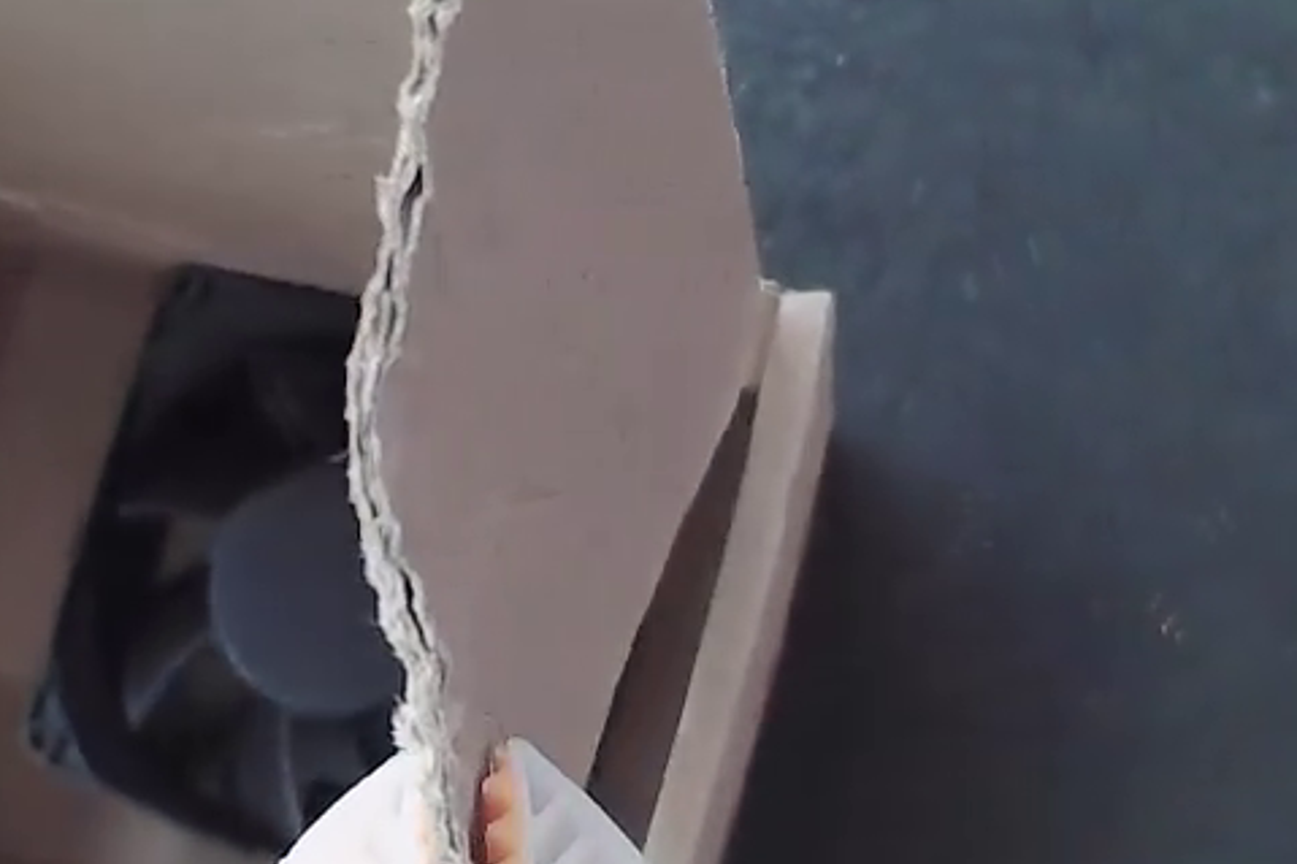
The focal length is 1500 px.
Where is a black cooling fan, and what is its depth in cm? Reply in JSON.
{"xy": [223, 681], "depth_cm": 25.8}
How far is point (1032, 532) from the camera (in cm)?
24.8
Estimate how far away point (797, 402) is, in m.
0.172
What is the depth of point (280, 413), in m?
0.259
